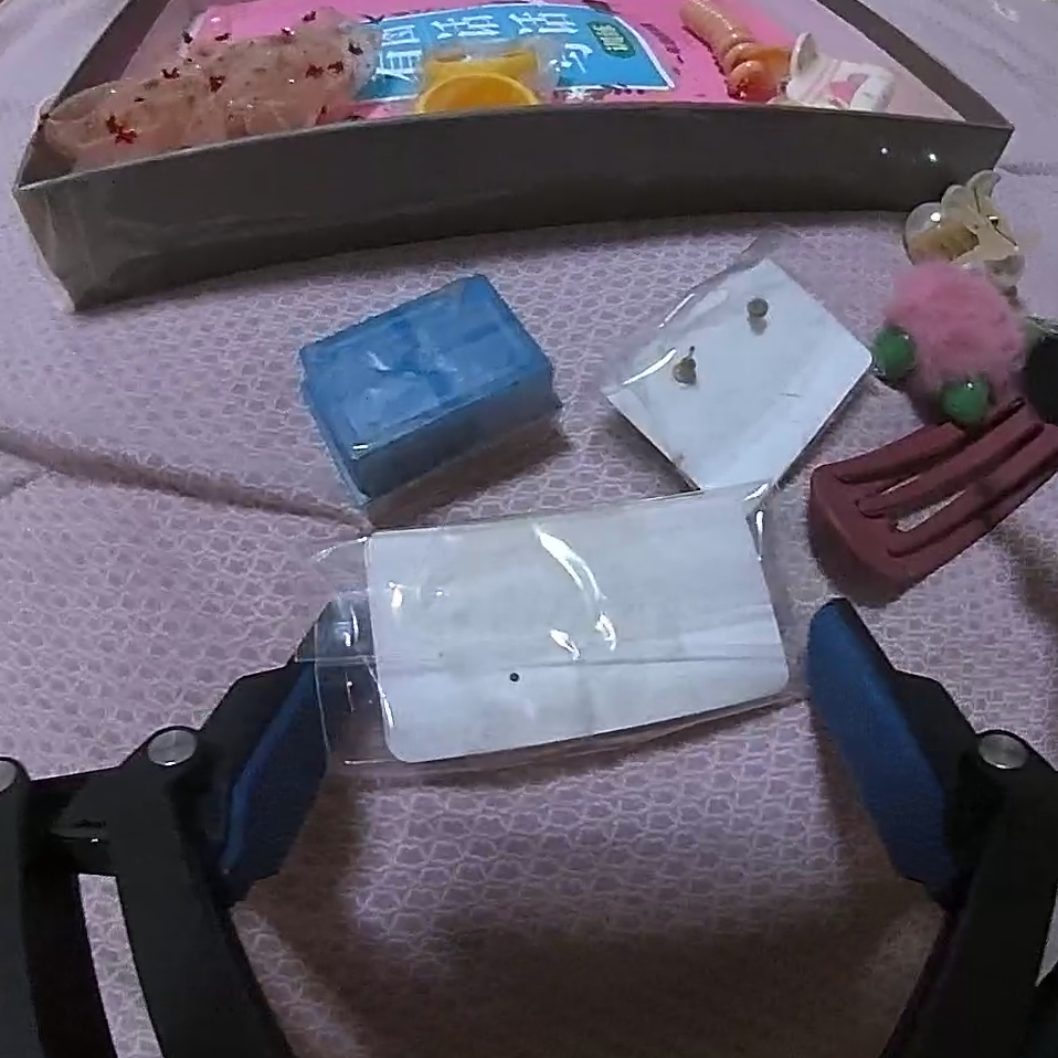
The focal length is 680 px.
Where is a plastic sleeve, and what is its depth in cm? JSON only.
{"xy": [573, 632], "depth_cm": 10.5}
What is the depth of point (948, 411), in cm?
15.7
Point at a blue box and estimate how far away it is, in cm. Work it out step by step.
Position in the image: (426, 383)
Opposite edges: (322, 431), (526, 331)
Span in pixels = √((526 − 322)² + (431 − 331)²) = 227 px
Real span ≈ 4.2 cm
Distance from the camera = focal length × real span ÷ span in pixels = 680 × 4.2 ÷ 227 = 12.6 cm
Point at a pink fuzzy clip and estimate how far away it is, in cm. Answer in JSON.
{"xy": [955, 338], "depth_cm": 15.2}
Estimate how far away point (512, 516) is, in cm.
12.4
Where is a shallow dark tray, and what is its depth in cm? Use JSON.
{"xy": [474, 189], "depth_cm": 15.4}
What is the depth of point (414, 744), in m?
0.09
